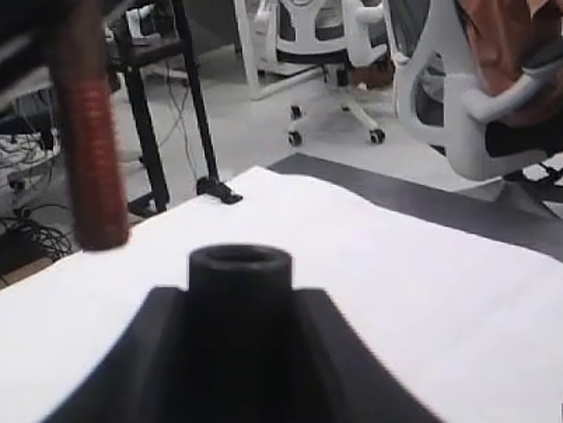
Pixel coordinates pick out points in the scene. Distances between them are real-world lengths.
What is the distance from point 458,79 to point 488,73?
0.067 meters

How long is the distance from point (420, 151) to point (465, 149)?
3.479 ft

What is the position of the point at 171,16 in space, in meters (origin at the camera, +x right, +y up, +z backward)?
(-0.368, 0.654, -2.246)

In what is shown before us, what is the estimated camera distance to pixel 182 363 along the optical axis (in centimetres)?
10.7

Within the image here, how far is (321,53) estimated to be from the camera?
2.880 m

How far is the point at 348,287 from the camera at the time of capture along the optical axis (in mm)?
623

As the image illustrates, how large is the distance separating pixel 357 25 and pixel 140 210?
1.158 metres

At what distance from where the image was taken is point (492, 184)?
208.4 centimetres

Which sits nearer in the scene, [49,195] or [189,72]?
[189,72]

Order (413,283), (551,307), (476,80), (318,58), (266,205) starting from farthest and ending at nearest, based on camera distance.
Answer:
(318,58) > (476,80) > (266,205) > (413,283) > (551,307)

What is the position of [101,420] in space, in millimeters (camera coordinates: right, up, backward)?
(-20, -23, -77)

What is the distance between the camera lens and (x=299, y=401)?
107 millimetres

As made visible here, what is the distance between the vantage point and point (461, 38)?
1570 millimetres

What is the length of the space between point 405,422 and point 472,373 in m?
0.448

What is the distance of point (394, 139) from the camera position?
294.3 centimetres

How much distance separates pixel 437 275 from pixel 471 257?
4.1cm

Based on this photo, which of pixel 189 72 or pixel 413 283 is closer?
pixel 413 283

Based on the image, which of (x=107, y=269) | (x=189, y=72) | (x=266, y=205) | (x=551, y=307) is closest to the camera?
(x=551, y=307)

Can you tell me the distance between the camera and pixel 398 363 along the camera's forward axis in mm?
524

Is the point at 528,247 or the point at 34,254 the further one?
the point at 34,254

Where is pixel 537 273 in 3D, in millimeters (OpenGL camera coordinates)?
(213, -51, -600)

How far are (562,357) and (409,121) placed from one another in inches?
55.04

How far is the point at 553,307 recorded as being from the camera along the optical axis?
1.825 ft
